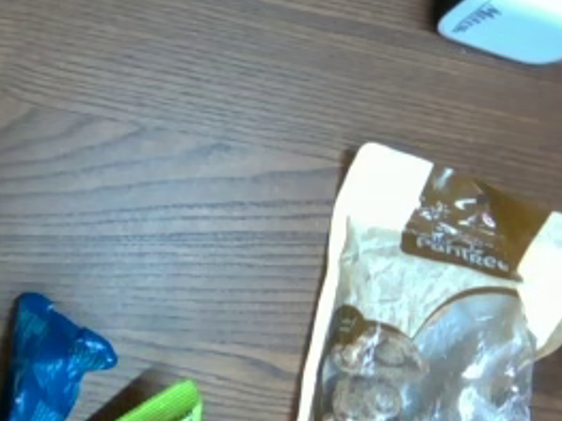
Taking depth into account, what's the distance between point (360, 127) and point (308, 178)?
Approximately 48 millimetres.
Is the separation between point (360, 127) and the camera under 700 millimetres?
Yes.
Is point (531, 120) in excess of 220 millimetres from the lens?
Yes.
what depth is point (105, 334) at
Approximately 386 millimetres.
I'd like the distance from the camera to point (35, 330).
Approximately 347 millimetres.
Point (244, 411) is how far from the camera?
Approximately 413 millimetres.
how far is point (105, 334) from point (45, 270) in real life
Approximately 50 millimetres.
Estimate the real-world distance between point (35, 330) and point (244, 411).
Approximately 138 millimetres.
